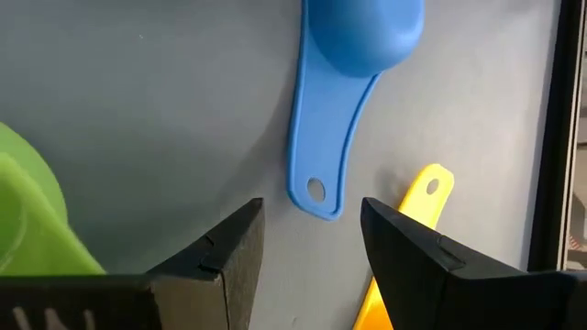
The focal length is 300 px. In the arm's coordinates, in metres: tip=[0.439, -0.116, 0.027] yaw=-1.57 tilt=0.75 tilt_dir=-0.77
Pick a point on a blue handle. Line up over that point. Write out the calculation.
Blue handle: pixel (321, 137)
Spot straight below the gripper: (287, 213)
Gap right in the image: about 0.017 m
Gap up in the image: about 0.035 m
Image right, in the arm's axes = (cos(yaw), sin(yaw)) = (cos(-1.57), sin(-1.57)) = (0.001, -1.000)
Image up, in the arm's axes = (-sin(yaw), cos(yaw)) = (1.000, 0.001)
Move = gap right * image right + gap up * image up = 0.017 * (0.001, -1.000) + 0.035 * (1.000, 0.001) = (0.035, -0.017) m
Goal = tip + move = (0.439, -0.116) + (0.035, -0.017) = (0.474, -0.133) m
Length of the move = sqrt(0.035^2 + (-0.017)^2) = 0.039 m
Lined up already (within 0.02 m)? 0.039 >= 0.02, so no
